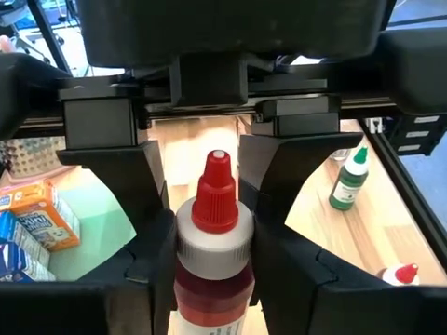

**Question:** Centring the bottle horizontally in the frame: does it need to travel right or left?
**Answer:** left

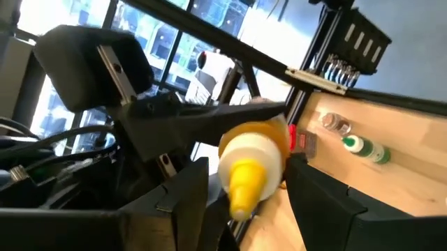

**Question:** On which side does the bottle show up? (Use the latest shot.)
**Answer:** right

